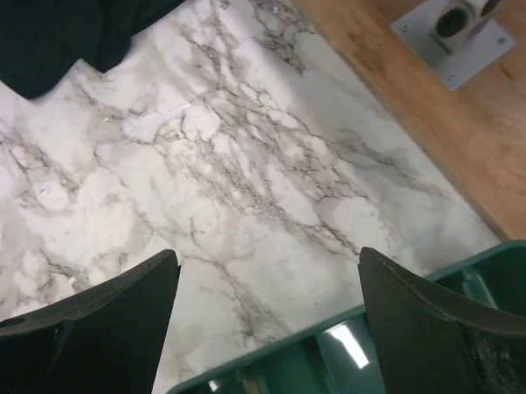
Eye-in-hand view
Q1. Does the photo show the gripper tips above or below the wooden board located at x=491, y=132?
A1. Below

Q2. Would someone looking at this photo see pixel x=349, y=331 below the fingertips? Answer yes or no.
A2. Yes

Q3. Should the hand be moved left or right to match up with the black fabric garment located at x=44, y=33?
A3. Left

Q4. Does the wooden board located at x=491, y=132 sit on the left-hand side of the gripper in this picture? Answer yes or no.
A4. No

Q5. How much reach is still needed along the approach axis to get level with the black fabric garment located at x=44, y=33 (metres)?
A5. 0.304 metres

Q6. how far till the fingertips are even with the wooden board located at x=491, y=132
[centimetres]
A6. 20.4 centimetres

